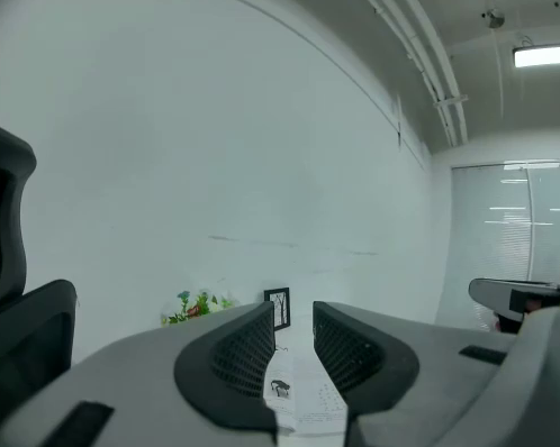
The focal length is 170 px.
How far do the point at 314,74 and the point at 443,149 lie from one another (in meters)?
2.556

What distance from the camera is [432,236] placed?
6.004 ft

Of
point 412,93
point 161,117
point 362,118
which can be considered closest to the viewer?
point 161,117

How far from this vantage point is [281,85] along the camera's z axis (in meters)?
0.602

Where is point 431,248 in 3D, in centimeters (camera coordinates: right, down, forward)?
(208.0, 36.6, 182.4)

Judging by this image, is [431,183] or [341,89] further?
[431,183]

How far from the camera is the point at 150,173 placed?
16.05 inches

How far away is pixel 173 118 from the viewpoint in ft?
1.389

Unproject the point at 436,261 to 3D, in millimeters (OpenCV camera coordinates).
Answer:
(2123, 534, 1745)

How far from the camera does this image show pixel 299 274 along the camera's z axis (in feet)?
2.245

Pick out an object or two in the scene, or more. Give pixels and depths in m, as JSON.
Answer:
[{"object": "wall", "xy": [219, 156], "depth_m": 0.507}]

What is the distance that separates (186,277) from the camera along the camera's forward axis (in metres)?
0.467

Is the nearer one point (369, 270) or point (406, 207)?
point (369, 270)

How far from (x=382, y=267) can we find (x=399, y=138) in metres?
1.165

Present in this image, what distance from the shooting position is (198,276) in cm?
48.5

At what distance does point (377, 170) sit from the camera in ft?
3.252

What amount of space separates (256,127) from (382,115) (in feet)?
3.737

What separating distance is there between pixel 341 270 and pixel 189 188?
2.503ft
